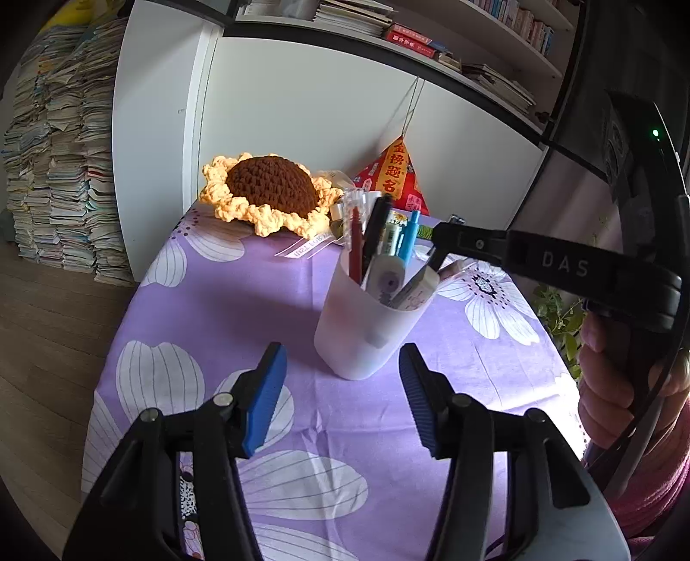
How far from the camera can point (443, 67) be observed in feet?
1.616

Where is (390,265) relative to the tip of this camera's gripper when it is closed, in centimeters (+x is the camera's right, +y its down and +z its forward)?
(3.0, -4.6, 4.6)

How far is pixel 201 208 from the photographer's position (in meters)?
0.339

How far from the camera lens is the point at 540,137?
0.641 m

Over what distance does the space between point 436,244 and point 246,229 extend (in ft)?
0.859

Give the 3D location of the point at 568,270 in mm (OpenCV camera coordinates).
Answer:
(74, -4, 65)

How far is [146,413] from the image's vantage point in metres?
0.061

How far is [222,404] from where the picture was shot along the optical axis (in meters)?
0.072

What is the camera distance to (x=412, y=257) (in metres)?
0.400

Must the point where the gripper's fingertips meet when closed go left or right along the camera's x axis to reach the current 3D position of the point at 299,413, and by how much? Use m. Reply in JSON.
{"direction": "left", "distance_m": 0.035}

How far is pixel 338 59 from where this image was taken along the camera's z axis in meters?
0.454

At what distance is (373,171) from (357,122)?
0.466ft

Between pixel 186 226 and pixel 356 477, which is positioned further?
pixel 186 226

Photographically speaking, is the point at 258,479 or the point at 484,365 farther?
the point at 484,365

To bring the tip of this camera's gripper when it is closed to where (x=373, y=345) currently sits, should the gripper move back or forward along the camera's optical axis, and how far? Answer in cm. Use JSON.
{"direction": "forward", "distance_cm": 5.3}

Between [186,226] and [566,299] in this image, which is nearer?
[186,226]

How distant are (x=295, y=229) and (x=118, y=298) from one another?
87.9 cm

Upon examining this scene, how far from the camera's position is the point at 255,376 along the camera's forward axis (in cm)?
9.1

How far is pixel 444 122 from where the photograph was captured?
0.593 metres

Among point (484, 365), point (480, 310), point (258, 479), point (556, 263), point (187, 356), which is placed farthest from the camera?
point (480, 310)

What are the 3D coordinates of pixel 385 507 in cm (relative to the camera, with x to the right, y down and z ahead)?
(2.8, 16.2, 13.7)

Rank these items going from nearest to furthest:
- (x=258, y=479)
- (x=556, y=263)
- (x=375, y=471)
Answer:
(x=556, y=263), (x=258, y=479), (x=375, y=471)

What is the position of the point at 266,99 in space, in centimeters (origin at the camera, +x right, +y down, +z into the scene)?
(-18.9, -43.1, 49.7)

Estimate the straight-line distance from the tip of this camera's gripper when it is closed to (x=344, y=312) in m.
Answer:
0.048

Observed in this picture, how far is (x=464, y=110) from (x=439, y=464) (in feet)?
2.563

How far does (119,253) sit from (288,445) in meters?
0.954

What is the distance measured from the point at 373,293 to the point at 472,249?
72 millimetres
